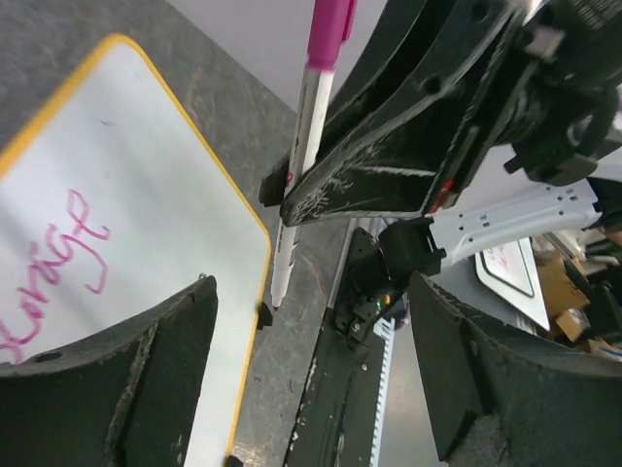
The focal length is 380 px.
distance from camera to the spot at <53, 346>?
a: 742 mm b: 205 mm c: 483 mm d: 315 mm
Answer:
b
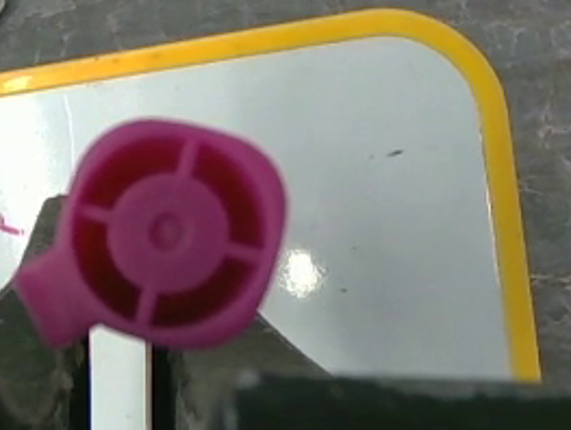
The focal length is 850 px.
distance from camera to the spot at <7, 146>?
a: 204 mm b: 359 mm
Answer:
a
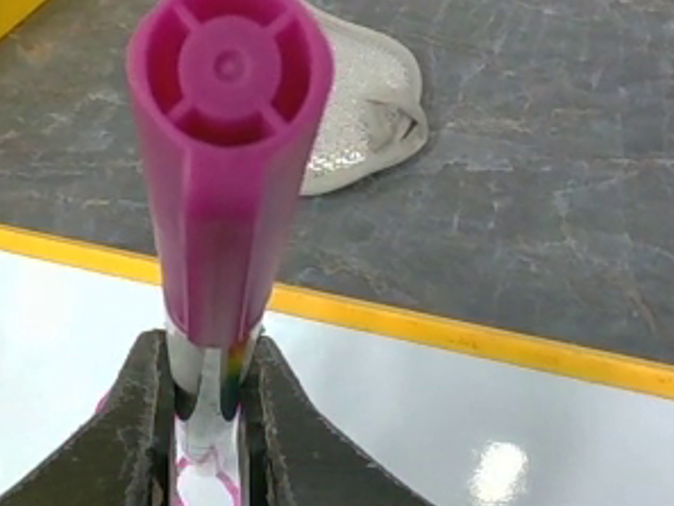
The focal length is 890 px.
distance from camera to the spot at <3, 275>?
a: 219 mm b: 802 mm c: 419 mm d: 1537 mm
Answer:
a
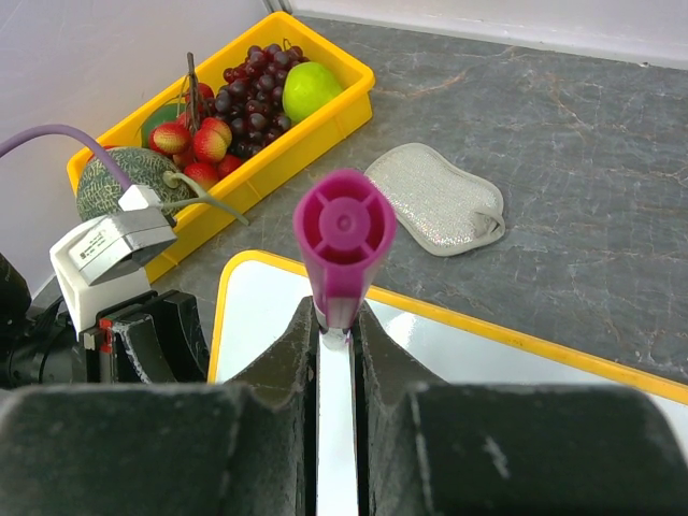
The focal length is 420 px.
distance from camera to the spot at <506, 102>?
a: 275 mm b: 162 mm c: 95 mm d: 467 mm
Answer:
d
